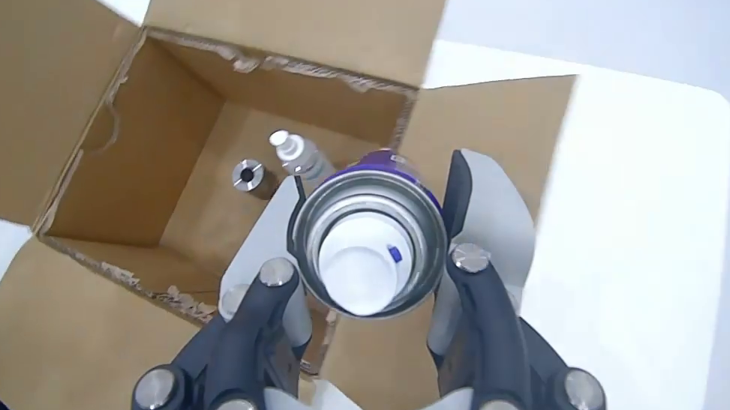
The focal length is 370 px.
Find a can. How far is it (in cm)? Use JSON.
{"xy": [372, 246], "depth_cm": 8.5}
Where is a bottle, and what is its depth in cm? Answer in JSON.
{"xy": [300, 156], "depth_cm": 36.8}
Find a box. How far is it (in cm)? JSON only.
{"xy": [51, 83], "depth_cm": 32.7}
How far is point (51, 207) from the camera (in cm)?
34.2
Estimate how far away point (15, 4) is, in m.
0.293
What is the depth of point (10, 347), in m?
0.276
